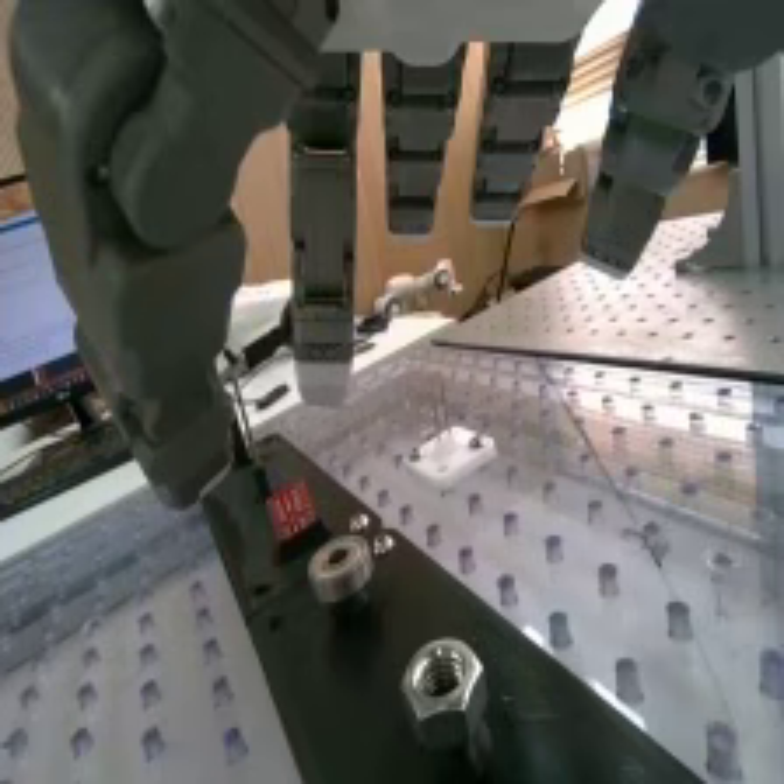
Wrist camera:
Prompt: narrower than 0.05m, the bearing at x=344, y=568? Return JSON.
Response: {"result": true}

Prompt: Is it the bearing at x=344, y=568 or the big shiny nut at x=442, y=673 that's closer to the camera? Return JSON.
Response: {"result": "big shiny nut"}

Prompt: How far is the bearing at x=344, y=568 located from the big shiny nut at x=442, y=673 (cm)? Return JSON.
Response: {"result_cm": 5.6}

